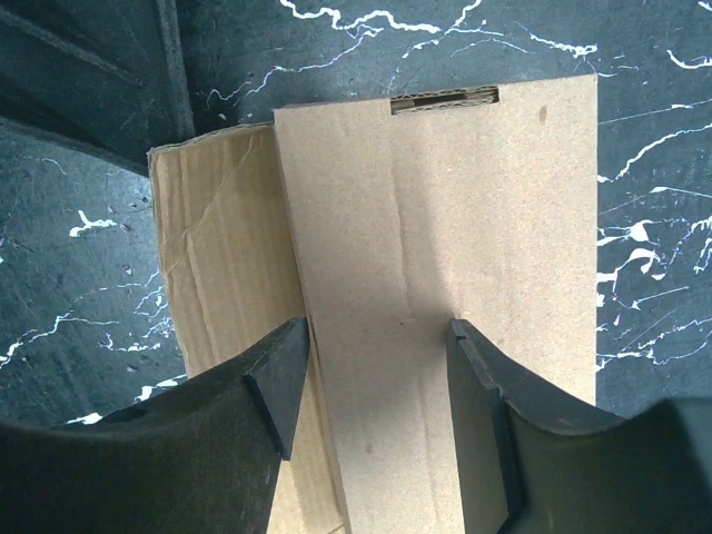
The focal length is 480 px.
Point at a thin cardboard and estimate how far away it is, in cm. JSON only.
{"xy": [442, 200], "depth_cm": 13.6}
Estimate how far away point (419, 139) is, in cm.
13.0
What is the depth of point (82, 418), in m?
0.19
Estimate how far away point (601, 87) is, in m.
0.19
